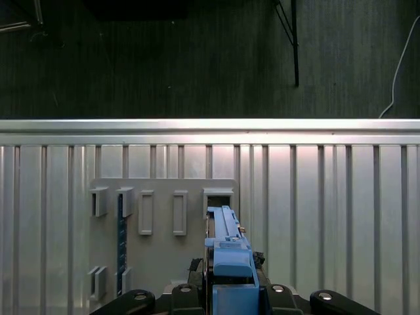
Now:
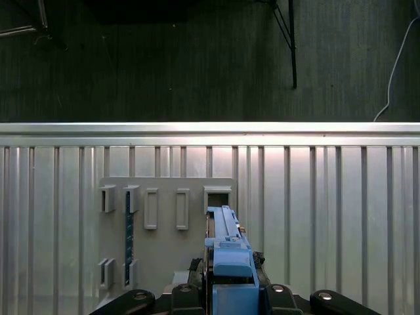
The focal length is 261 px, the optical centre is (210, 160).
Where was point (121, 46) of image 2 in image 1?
[118, 43]
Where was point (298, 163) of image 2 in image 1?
[305, 163]
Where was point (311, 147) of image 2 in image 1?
[319, 146]
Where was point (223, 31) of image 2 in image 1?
[223, 28]
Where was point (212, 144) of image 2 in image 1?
[212, 142]
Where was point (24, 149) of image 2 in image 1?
[9, 148]
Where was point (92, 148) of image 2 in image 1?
[82, 147]
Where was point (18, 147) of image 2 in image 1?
[2, 146]
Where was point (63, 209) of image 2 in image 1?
[51, 213]
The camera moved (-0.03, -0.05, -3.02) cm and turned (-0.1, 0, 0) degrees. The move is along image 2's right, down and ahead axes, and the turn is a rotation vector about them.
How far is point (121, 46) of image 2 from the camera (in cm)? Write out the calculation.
Match in image 1: (118, 43)
Lens distortion: small
Corrected for the turn = (118, 43) rotated by (0.1, 0, 0) degrees = (118, 42)
Disparity in y = 42 - 46 = -4 px, too small to triangulate
Depth by eye ~ 122.1 cm
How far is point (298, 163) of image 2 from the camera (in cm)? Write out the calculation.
Match in image 1: (305, 163)
Lens distortion: small
Corrected for the turn = (305, 163) rotated by (0.1, 0, 0) degrees = (305, 163)
Disparity in x = 305 - 298 = 7 px, too small to triangulate
Depth by eye ~ 39.7 cm
